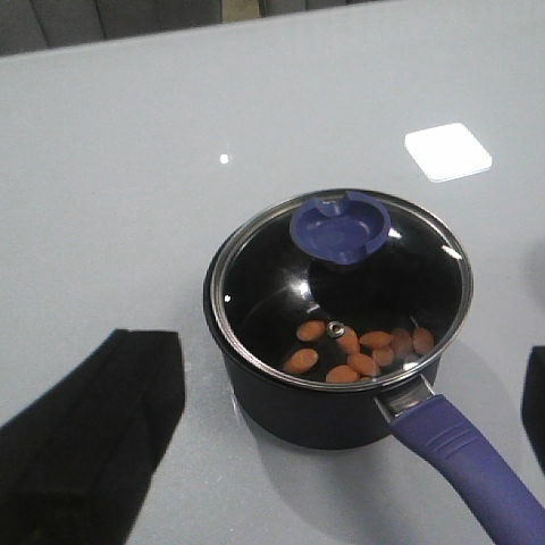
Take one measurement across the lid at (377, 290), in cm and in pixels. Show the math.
Physical span ~ 16.7 cm
Edges: (208, 290), (471, 290)
Span in the image = 471 - 208 = 263 px
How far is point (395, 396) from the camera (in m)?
0.32
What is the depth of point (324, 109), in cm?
65.7
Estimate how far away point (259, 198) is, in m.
0.55
